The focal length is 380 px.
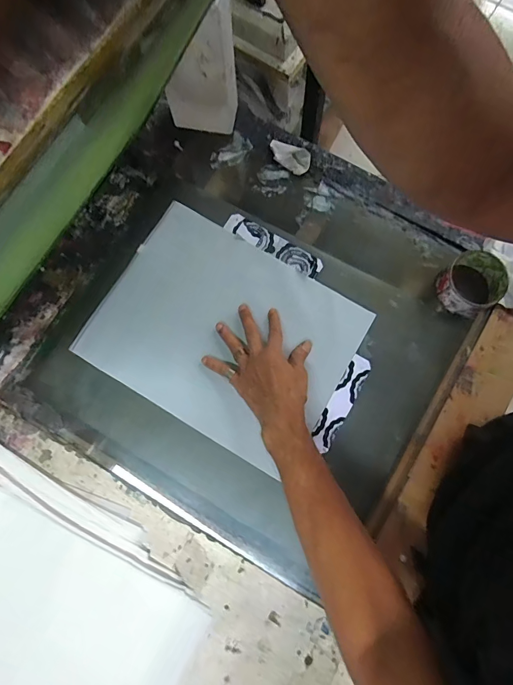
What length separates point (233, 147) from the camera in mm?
606

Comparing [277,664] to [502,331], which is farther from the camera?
[502,331]

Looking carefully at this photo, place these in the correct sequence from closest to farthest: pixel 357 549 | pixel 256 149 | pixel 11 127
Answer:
1. pixel 11 127
2. pixel 357 549
3. pixel 256 149

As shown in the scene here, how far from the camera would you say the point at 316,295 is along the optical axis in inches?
21.90

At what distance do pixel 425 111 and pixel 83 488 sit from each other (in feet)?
1.785

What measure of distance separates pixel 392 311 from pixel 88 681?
0.608 m

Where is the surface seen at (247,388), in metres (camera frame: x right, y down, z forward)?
(-0.011, 0.059, 0.491)

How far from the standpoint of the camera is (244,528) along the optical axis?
0.502 metres

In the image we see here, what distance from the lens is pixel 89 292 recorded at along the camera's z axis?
574 millimetres

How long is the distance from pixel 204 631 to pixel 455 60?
593 millimetres

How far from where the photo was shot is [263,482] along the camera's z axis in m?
0.511

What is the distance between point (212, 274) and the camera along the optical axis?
0.567 m

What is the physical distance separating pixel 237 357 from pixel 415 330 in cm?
26.2

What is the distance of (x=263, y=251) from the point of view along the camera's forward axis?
1.881ft

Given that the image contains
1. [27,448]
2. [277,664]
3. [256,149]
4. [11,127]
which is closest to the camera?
[11,127]

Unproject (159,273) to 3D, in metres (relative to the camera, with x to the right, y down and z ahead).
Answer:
(-0.143, -0.101, 0.572)

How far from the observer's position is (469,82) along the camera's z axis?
17.8 centimetres

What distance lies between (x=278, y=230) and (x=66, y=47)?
520 mm

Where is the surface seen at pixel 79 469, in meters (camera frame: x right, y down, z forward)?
(-0.234, 0.169, 0.517)

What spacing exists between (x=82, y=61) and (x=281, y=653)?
0.587 metres

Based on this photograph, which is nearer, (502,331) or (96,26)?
(96,26)

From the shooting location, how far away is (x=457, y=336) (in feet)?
1.808

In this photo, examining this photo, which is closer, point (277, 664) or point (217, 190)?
point (277, 664)
